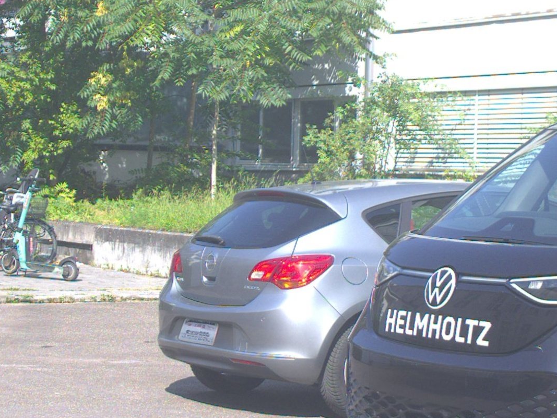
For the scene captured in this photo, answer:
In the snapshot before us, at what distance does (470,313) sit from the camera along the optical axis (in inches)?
335

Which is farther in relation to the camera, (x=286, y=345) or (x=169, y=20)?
(x=169, y=20)

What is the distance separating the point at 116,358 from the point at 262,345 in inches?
146

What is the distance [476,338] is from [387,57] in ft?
55.3

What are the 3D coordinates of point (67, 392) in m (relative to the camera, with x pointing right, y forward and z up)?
(-1.41, 11.91, -1.21)

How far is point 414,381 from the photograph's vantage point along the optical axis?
859 cm

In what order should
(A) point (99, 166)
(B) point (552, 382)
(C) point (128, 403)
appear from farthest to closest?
(A) point (99, 166) > (C) point (128, 403) > (B) point (552, 382)

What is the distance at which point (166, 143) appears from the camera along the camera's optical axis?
1175 inches

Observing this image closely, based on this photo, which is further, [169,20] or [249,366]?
[169,20]

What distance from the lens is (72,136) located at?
27.8 meters

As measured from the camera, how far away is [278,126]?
28.0 m

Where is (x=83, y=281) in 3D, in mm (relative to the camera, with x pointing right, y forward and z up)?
(-2334, 21306, -865)

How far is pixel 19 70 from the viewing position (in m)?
26.9

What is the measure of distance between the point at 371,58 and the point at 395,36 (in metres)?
0.74

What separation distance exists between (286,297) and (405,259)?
1.86 m

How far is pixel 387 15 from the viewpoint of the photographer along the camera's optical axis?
967 inches

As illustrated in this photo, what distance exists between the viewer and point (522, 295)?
8277 mm

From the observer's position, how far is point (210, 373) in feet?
39.6

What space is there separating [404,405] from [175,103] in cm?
1920

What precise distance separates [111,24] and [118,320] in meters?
8.84

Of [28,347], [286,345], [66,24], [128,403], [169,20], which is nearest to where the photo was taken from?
[286,345]

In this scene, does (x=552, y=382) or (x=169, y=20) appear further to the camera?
(x=169, y=20)

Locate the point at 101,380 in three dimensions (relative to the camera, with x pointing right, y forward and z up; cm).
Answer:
(-127, 1286, -123)
